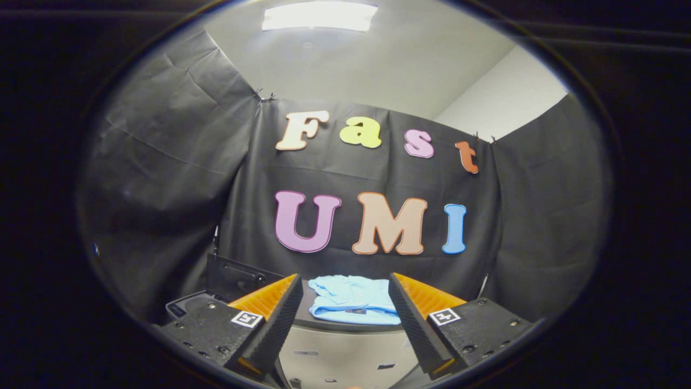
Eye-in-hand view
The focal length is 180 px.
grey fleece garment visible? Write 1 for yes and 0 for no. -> 0
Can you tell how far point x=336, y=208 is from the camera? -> Approximately 74.5 cm.
